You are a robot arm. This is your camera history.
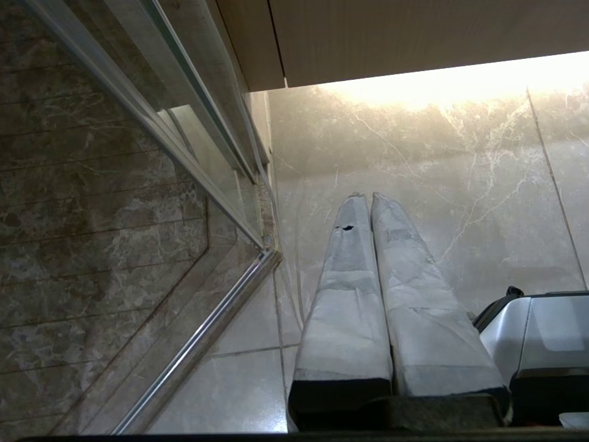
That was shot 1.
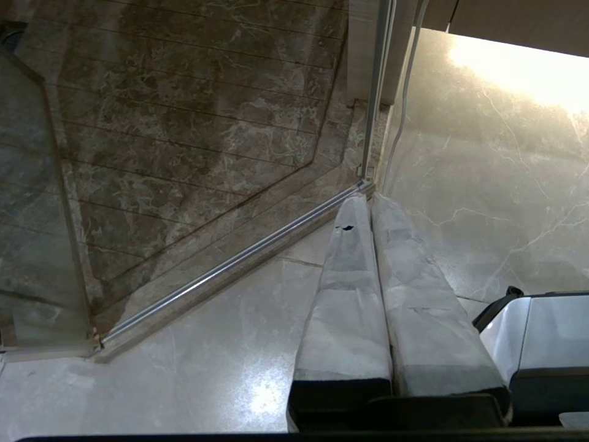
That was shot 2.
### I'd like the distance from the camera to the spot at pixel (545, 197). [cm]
Roughly 72.8cm.

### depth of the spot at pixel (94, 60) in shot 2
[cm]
Roughly 88.5cm.

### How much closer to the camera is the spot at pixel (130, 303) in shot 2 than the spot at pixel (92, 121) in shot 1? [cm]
14.7cm.

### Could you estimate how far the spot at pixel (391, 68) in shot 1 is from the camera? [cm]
Roughly 57.7cm.

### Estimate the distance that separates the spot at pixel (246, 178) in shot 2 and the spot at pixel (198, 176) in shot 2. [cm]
Roughly 9.1cm.

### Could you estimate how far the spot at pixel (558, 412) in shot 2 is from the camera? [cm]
Roughly 42.4cm.

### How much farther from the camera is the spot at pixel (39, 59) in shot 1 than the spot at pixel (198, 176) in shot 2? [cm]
13.7cm.

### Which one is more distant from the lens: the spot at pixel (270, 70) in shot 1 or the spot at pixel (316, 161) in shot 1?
The spot at pixel (316, 161) in shot 1.

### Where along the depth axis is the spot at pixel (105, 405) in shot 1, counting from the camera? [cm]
Roughly 68.5cm.

